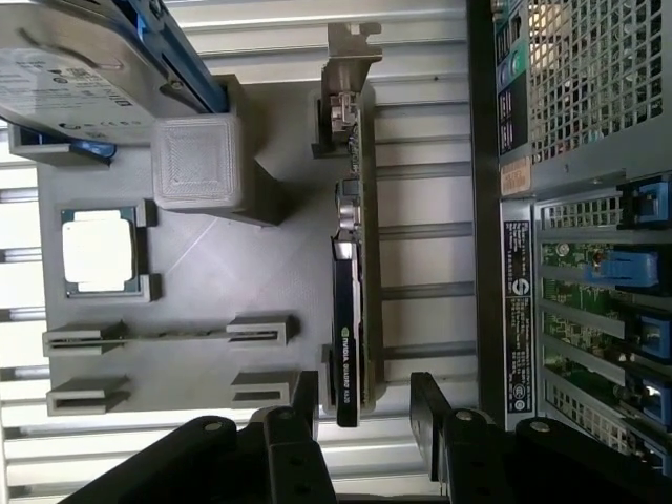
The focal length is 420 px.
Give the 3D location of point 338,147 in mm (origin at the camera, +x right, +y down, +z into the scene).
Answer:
(1, -66, 251)

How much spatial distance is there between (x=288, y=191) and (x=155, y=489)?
0.20 metres

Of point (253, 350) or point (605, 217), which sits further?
point (253, 350)

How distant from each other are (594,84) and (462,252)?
132mm

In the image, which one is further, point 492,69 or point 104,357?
point 104,357

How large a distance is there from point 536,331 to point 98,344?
0.866 ft

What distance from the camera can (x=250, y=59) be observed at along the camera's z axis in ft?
0.88

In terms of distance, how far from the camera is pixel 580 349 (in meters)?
0.20

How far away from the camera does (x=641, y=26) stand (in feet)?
0.43

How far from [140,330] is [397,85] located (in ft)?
0.75

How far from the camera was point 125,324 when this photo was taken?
0.868 feet

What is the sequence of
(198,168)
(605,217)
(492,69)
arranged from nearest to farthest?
1. (198,168)
2. (605,217)
3. (492,69)

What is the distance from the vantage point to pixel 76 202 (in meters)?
0.26

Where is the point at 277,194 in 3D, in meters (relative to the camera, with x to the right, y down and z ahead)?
(-0.036, -0.038, 0.257)

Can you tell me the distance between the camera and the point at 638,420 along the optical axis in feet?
0.45

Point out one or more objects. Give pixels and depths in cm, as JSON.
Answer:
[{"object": "cpu chip", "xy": [98, 253], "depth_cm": 24.9}, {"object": "thin memory stick", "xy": [169, 336], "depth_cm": 26.0}, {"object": "grey parts tray", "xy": [211, 285], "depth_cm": 26.5}]

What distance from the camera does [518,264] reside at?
25.1 centimetres

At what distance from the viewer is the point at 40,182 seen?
0.862ft
